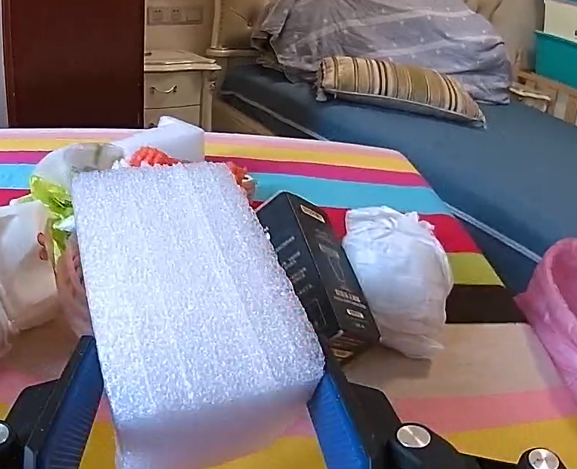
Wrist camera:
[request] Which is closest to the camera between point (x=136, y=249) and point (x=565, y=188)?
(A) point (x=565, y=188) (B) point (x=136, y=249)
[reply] (B) point (x=136, y=249)
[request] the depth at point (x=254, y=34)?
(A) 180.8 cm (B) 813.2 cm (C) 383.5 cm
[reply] (A) 180.8 cm
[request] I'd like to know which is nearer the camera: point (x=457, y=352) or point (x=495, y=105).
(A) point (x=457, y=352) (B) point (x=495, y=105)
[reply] (A) point (x=457, y=352)
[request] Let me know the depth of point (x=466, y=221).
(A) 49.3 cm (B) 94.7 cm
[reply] (B) 94.7 cm
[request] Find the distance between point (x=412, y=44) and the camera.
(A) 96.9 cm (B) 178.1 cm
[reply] (B) 178.1 cm
